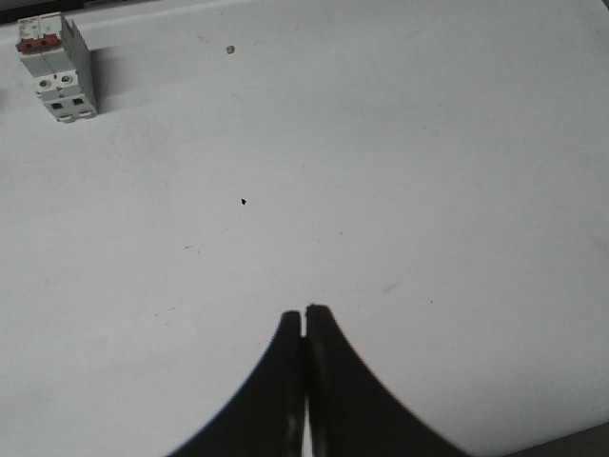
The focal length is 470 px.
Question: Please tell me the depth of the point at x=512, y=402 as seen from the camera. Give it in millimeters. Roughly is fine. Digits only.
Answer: 321

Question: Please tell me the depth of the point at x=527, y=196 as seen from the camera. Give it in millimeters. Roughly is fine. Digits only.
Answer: 391

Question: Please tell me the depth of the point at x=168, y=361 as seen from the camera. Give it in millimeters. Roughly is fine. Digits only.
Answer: 334

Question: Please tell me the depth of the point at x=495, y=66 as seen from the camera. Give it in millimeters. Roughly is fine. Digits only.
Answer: 452

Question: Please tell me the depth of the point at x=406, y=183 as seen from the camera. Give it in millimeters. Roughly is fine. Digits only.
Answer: 397

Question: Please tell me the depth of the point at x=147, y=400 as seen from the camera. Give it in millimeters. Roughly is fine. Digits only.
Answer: 323

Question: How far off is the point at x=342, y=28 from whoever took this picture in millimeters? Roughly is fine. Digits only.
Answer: 473

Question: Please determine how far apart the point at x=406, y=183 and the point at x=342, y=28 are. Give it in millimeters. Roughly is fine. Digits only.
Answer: 185

